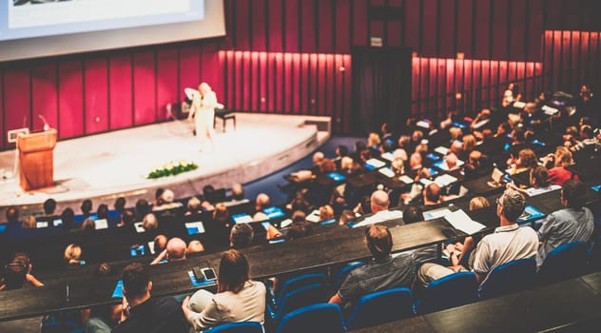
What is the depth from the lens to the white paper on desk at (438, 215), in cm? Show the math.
Edges: (423, 216), (450, 210)
Physical size across the line of sight: about 21.3 cm
Size in pixels = sqrt((450 - 423)^2 + (216 - 210)^2) = 28 px
Focal length: about 750 px
Depth = focal length * physical size / size in pixels = 750 * 21.3 / 28 = 570.5 cm
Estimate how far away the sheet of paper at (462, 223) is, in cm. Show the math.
Edges: (448, 212), (477, 232)
Physical size across the line of sight: about 25.2 cm
Size in pixels = sqrt((477 - 448)^2 + (232 - 212)^2) = 35 px
Depth = focal length * physical size / size in pixels = 750 * 25.2 / 35 = 540.0 cm
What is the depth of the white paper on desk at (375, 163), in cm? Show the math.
Edges: (367, 159), (384, 166)
Physical size across the line of sight: about 23.7 cm
Size in pixels = sqrt((384 - 367)^2 + (166 - 159)^2) = 18 px
Depth = focal length * physical size / size in pixels = 750 * 23.7 / 18 = 987.5 cm
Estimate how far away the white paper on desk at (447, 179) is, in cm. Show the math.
Edges: (433, 181), (457, 178)
Physical size across the line of sight: about 26.3 cm
Size in pixels = sqrt((457 - 433)^2 + (181 - 178)^2) = 24 px
Depth = focal length * physical size / size in pixels = 750 * 26.3 / 24 = 821.9 cm
